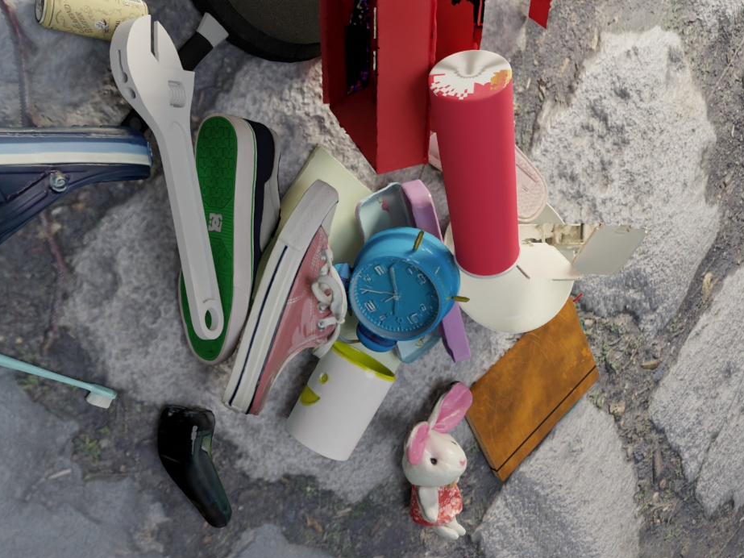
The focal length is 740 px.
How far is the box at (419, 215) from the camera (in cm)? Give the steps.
Edge pixels: (409, 181), (454, 361)
Real size across the line of sight ≈ 21.2 cm
Apparent size = √((454 − 409)² + (361 − 181)²) = 186 px
Depth = focal length × real size ÷ apparent size = 740 × 21.2 ÷ 186 = 84.3 cm
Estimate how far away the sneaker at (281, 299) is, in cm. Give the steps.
Edge pixels: (327, 183), (255, 414)
Real size across the line of sight ≈ 23.6 cm
Apparent size = √((327 − 255)² + (414 − 183)²) = 242 px
Depth = focal length × real size ÷ apparent size = 740 × 23.6 ÷ 242 = 72.2 cm
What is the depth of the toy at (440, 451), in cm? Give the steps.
Edge pixels: (454, 382), (446, 538)
Real size across the line of sight ≈ 19.6 cm
Apparent size = √((454 − 446)² + (538 − 382)²) = 156 px
Depth = focal length × real size ÷ apparent size = 740 × 19.6 ÷ 156 = 93.0 cm
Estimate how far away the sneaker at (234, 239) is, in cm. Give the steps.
Edge pixels: (240, 117), (212, 364)
Real size across the line of sight ≈ 23.8 cm
Apparent size = √((240 − 212)² + (364 − 117)²) = 249 px
Depth = focal length × real size ÷ apparent size = 740 × 23.8 ÷ 249 = 70.7 cm
